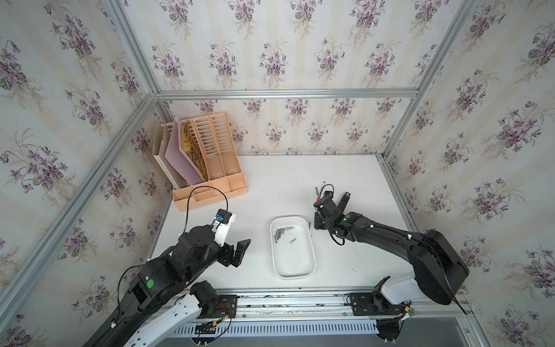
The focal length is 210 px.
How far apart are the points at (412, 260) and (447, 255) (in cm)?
7.7
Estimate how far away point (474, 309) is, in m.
0.740
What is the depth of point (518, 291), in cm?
61.8
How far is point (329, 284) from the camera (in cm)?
82.2
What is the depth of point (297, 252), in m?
0.885
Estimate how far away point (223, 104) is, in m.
1.045
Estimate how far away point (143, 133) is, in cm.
90.4
